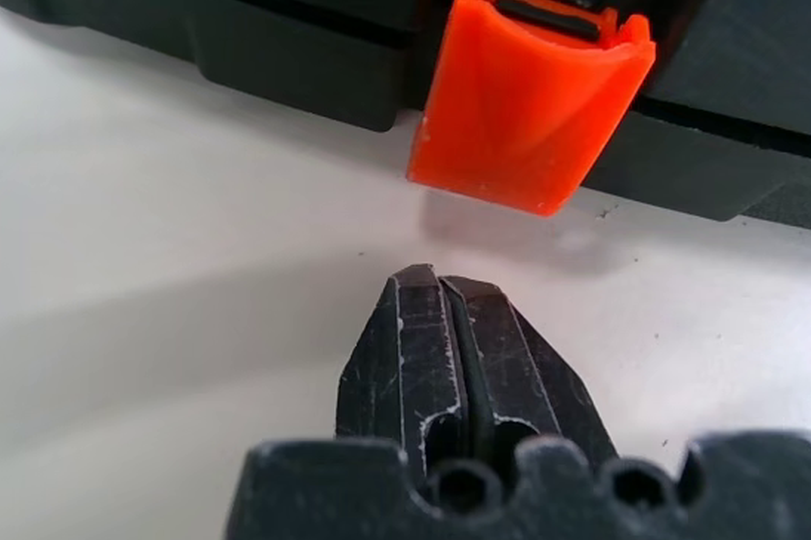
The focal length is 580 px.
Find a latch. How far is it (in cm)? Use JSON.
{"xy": [530, 85], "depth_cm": 7.7}
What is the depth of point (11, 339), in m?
0.10
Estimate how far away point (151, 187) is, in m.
0.12
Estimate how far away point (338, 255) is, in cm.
11.5
